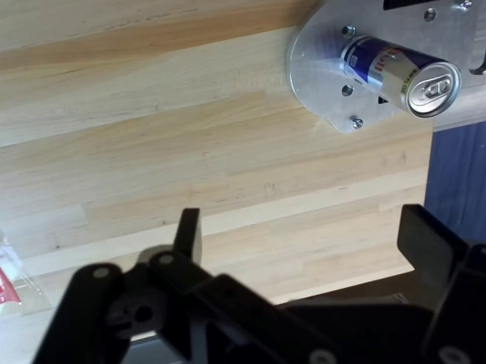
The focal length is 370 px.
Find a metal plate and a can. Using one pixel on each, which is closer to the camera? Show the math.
Metal plate: pixel (441, 37), depth ≈ 44.9 cm
Can: pixel (414, 79), depth ≈ 32.9 cm
Depths: 32.9 < 44.9
Closer: can
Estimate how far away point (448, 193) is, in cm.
146.0
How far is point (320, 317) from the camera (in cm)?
9.3
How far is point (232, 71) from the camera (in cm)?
43.9
